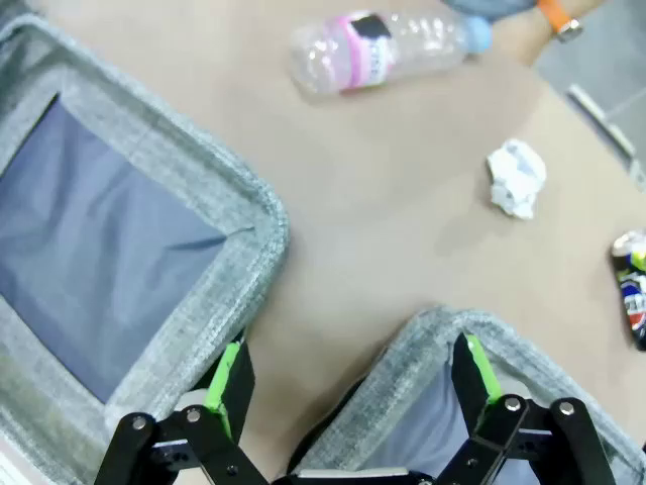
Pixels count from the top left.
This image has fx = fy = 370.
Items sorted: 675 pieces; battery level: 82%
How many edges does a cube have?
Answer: A cube has 12 edges.
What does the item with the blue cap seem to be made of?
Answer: Clear plastic
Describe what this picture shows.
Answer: Two grey fabric bins, a clear bottle with a blue cap, a crumpled white ball and a dark multicoloured can are on a light brown surface, with black and green gripper fingers in the foreground.
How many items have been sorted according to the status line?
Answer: 675 pieces have been sorted.
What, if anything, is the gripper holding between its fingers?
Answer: The gripper isn't holding anything between its fingers.
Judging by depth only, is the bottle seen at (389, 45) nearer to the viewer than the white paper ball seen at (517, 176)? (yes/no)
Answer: Yes.
